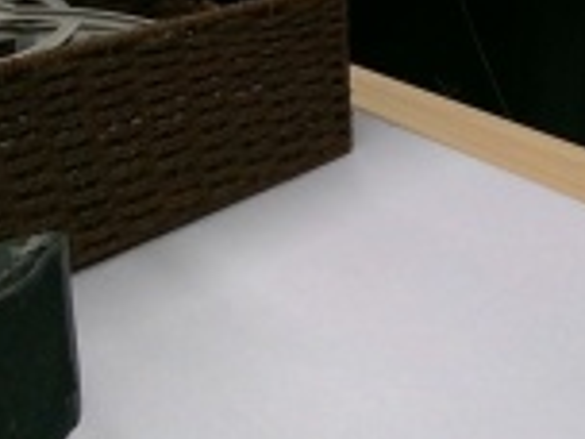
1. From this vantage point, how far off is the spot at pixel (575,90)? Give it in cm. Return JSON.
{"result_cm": 154.3}
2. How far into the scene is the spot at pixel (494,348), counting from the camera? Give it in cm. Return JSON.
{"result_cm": 39.3}
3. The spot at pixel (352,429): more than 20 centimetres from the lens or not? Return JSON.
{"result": true}
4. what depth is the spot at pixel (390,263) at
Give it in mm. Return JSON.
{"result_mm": 462}
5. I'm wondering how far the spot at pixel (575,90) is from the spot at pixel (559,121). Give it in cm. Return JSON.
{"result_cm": 7.7}
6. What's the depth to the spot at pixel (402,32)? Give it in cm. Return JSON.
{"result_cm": 147.8}
